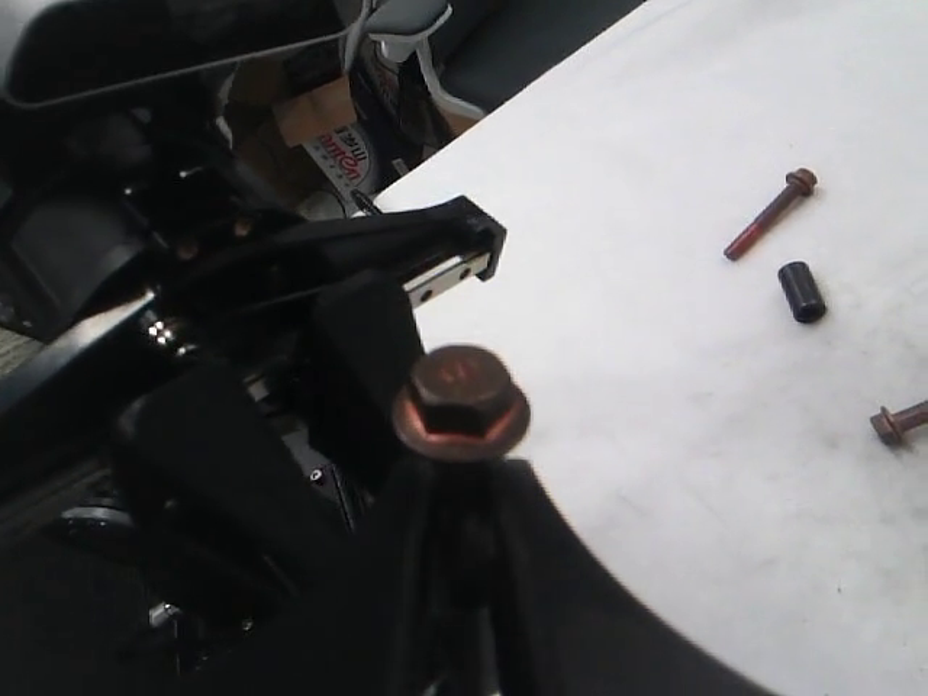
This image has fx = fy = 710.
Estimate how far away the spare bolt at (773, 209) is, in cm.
44.4
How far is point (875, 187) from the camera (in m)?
0.434
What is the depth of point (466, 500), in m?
0.103
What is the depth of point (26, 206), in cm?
16.4
